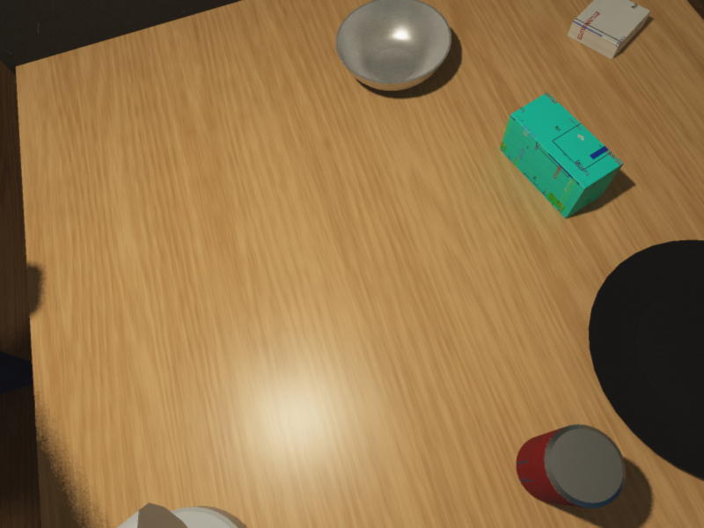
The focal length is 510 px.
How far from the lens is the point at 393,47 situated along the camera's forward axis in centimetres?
78.4

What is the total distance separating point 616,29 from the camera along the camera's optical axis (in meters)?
0.733

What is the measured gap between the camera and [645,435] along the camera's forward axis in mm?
531

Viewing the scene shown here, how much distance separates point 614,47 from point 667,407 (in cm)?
49.4

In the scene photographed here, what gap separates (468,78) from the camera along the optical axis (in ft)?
2.475

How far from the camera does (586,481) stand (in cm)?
42.6

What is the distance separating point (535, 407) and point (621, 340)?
0.410 ft

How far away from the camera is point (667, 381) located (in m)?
0.564

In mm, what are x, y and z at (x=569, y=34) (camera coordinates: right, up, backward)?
(324, 341, -766)

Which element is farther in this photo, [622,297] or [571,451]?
[622,297]

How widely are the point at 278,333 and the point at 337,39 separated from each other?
425 mm

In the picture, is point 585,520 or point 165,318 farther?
point 165,318

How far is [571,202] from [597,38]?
0.288 meters

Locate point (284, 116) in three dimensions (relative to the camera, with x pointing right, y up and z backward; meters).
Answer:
(-0.099, 0.216, -0.754)

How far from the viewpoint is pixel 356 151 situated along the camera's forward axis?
28.33 inches

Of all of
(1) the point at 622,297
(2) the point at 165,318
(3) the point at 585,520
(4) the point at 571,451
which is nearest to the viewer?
(4) the point at 571,451

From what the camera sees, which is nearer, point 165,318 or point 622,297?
point 622,297

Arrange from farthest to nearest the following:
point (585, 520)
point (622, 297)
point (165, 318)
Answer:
1. point (165, 318)
2. point (622, 297)
3. point (585, 520)

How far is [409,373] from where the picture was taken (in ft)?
1.947

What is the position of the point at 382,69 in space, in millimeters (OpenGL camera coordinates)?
(45, 291, -769)

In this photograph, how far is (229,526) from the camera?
514 mm

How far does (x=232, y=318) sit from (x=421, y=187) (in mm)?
300

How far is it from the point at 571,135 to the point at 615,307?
8.20 inches
